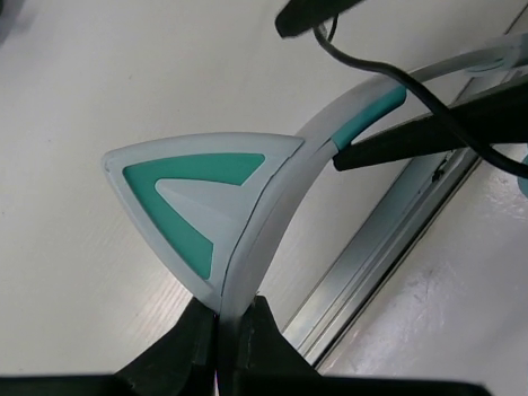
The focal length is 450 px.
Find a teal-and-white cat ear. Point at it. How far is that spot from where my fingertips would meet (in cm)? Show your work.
Where the fingertips would meet: pixel (233, 302), depth ≈ 14.9 cm
Teal-and-white cat ear: pixel (190, 191), depth ≈ 11.8 cm
Forward = object depth - fingertip depth = 11.8 - 14.9 = -3.1 cm
Right of the fingertips ≈ -1.0 cm
Down from the fingertips ≈ -3.3 cm
Distance = √(forward² + right² + down²) = √((-3.1)² + (-1.0)² + (-3.3)²) = 4.6 cm
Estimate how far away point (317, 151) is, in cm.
11.4
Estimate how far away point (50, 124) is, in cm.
37.6
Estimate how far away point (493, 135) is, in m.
0.091
